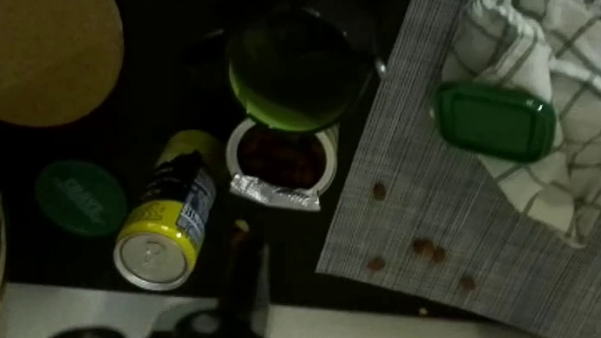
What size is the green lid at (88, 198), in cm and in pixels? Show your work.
Real size ~ 8.6 cm
Endpoints: (36, 198), (124, 198)
Apparent size = 124 - 36 = 88 px
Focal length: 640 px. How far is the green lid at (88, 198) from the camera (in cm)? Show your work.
Distance = focal length * real size / apparent size = 640 * 8.6 / 88 = 62.5 cm
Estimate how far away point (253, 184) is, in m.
0.506
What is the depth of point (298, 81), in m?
0.406
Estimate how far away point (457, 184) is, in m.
0.563
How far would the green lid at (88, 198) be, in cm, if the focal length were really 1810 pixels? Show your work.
Distance = focal length * real size / apparent size = 1810 * 8.6 / 88 = 176.9 cm
